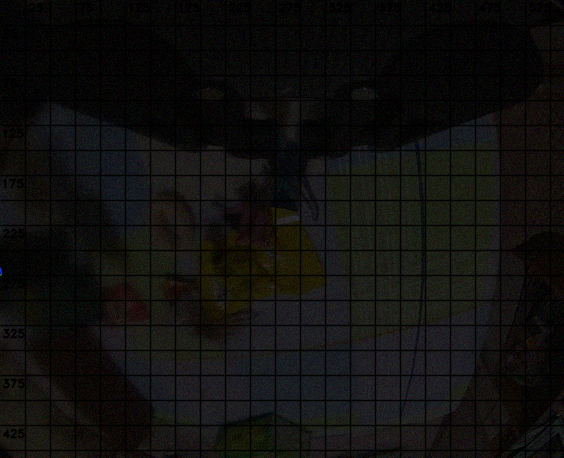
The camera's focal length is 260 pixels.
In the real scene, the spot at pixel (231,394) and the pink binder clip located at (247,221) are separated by 28.1 cm, point to point.
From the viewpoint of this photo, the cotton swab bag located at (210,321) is 21.5 cm away.
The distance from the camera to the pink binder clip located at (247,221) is 16.3 cm.
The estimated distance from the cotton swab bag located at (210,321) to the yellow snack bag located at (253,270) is 6.4 cm.
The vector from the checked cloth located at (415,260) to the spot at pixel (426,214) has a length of 4.2 cm.
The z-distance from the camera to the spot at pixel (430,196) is 18.4 cm.
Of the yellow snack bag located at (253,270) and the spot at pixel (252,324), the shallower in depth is the yellow snack bag located at (253,270).
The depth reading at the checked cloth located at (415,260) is 20.7 cm.
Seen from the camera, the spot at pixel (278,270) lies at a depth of 21.2 cm.
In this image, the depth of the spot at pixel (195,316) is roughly 21.0 cm.
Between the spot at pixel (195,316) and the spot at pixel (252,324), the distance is 5.9 cm.
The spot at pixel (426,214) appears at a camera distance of 19.0 cm.
